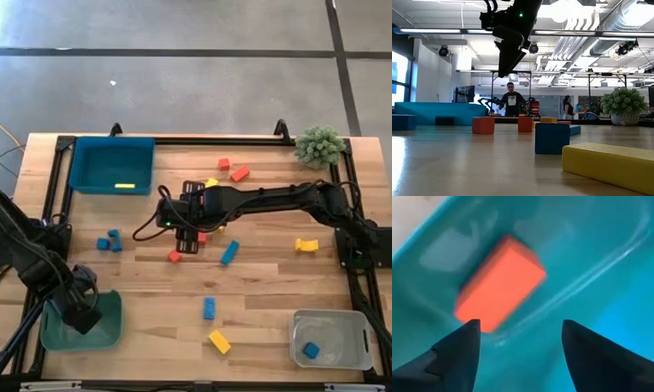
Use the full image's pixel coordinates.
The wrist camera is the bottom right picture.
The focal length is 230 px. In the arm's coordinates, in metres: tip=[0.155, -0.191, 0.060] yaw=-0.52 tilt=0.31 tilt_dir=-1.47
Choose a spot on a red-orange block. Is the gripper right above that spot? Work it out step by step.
Red-orange block: at (499, 284)
Spot straight below the gripper: (509, 286)
Gap right in the image ≈ -0.006 m
Gap up in the image ≈ 0.002 m
Image right, in the arm's axes = (cos(yaw), sin(yaw)) = (cos(-0.52), sin(-0.52)) = (0.868, -0.497)
Image up, in the arm's axes = (-sin(yaw), cos(yaw)) = (0.497, 0.868)
Move = gap right × image right + gap up × image up = -0.006 × (0.868, -0.497) + 0.002 × (0.497, 0.868) = (-0.004, 0.005) m
Target = tip + move = (0.155, -0.191) + (-0.004, 0.005) = (0.151, -0.186) m
Length of the move = √((-0.004)² + 0.005²) = 0.006 m
Lined up (within 0.02 m)? 0.006 < 0.02, so yes
